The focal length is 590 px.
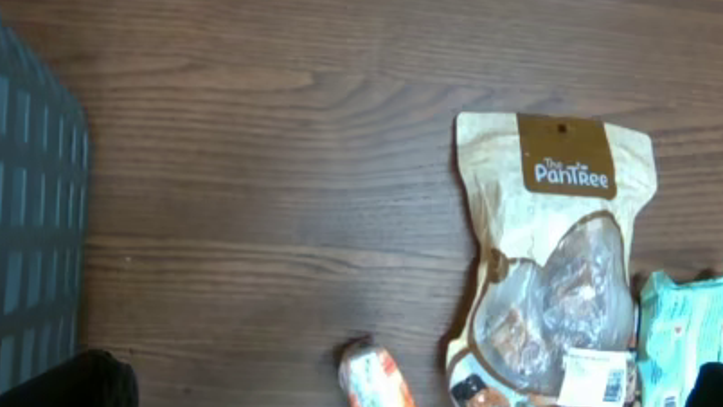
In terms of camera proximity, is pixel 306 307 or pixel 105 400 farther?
pixel 306 307

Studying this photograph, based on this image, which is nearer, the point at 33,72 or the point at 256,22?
the point at 33,72

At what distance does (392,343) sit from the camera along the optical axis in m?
0.410

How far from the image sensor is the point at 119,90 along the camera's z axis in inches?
16.12

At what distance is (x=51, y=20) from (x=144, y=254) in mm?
173

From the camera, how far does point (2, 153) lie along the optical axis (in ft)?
0.809

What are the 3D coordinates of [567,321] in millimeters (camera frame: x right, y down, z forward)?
(138, 79, 385)

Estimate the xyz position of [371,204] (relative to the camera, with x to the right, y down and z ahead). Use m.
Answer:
(0.008, 0.000, 0.415)

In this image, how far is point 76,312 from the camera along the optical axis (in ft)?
1.254

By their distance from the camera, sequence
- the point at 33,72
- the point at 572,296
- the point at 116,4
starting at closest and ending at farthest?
the point at 33,72 < the point at 572,296 < the point at 116,4

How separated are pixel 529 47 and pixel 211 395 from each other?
335 millimetres

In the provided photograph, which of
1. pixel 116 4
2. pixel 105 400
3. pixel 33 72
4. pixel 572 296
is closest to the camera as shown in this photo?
pixel 105 400

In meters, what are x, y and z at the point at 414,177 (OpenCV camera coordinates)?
(0.039, -0.019, 0.419)

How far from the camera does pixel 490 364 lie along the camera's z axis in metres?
0.384

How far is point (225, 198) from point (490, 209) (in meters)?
0.181

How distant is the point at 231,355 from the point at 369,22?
253 millimetres

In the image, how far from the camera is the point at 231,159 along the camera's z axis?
41.1 centimetres

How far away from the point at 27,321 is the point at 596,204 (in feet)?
1.101

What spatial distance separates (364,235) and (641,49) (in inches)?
10.26

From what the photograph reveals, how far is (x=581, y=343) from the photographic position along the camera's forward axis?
385 millimetres

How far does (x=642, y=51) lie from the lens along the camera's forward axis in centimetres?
43.7

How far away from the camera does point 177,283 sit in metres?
0.403

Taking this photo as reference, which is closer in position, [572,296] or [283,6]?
[572,296]
